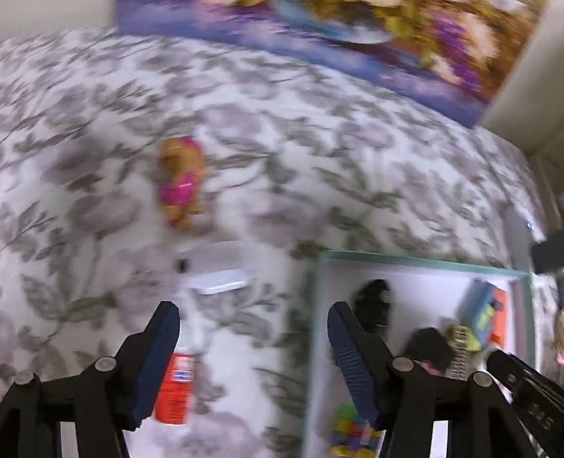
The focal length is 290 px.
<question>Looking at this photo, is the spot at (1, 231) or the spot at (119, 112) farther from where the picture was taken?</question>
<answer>spot at (119, 112)</answer>
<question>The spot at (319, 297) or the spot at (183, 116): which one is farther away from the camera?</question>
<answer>spot at (183, 116)</answer>
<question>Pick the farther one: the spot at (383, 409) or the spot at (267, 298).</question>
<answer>spot at (267, 298)</answer>
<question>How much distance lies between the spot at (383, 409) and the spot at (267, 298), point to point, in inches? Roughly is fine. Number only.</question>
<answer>7</answer>
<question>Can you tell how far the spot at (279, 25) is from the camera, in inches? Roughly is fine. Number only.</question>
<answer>13</answer>
